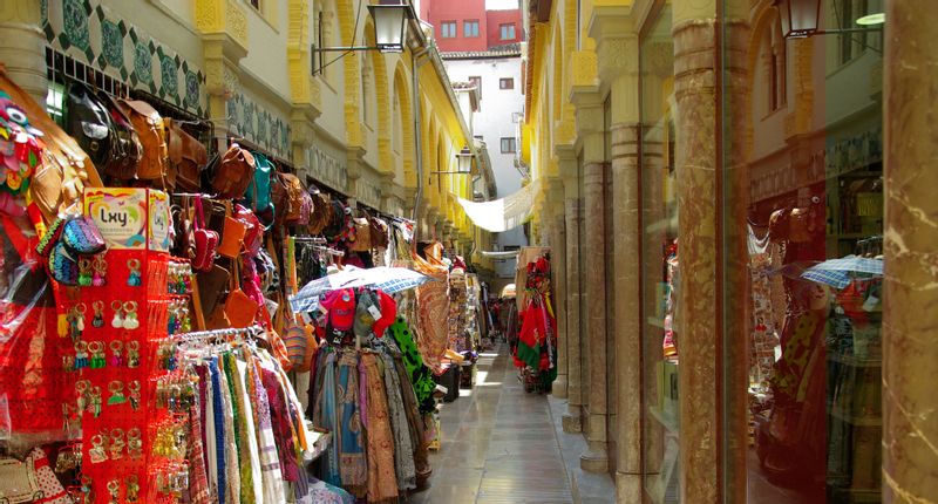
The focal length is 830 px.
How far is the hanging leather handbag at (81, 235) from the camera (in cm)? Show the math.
Edge pixels: (61, 239), (104, 239)
Actual span ≈ 16.4 cm
Apparent span = 104 - 61 = 43 px
Depth = focal length · actual span / apparent span = 830 · 16.4 / 43 = 316.6 cm
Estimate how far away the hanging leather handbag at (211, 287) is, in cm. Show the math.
Edge pixels: (213, 264), (213, 313)
Actual span ≈ 35.5 cm
Apparent span = 313 - 264 = 49 px
Depth = focal length · actual span / apparent span = 830 · 35.5 / 49 = 601.3 cm
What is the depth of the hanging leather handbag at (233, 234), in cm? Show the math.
Edge pixels: (237, 219), (228, 258)
Actual span ≈ 29.2 cm
Apparent span = √((237 - 228)² + (258 - 219)²) = 40 px
Depth = focal length · actual span / apparent span = 830 · 29.2 / 40 = 605.9 cm
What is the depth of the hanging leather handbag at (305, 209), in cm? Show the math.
Edge pixels: (306, 190), (302, 225)
Actual span ≈ 35.0 cm
Apparent span = √((306 - 302)² + (225 - 190)²) = 35 px
Depth = focal length · actual span / apparent span = 830 · 35.0 / 35 = 830.0 cm
